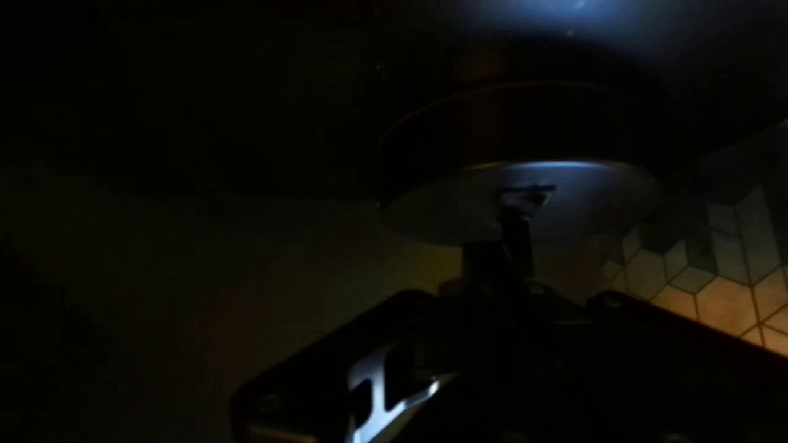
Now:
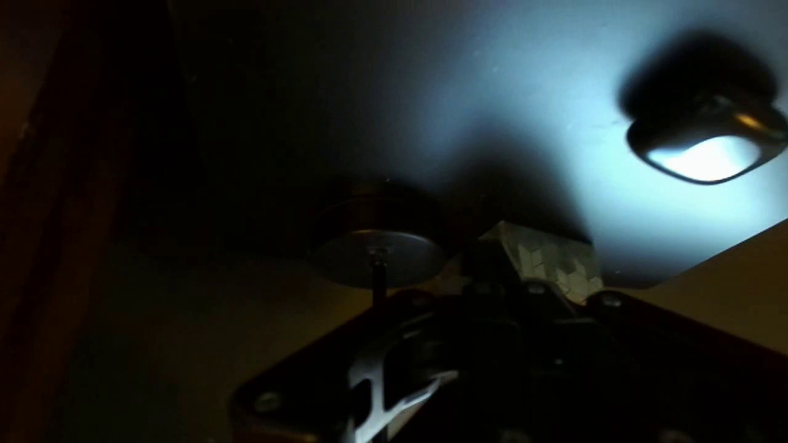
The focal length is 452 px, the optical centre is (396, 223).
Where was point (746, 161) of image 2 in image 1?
out of view
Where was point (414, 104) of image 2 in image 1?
out of view
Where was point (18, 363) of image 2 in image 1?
out of view
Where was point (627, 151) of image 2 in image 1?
out of view
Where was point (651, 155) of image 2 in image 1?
out of view
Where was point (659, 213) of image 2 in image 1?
out of view
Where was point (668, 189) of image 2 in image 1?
out of view
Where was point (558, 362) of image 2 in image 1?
on the gripper
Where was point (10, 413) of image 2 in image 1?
out of view
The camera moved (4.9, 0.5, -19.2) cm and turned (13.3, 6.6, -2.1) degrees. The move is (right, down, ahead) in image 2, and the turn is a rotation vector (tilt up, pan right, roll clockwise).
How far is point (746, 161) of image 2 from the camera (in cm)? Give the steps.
In image 1: out of view, so can't triangulate
Depth ≈ 26.8 cm
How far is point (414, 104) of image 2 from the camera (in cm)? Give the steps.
In image 1: out of view, so can't triangulate
Depth ≈ 26.5 cm
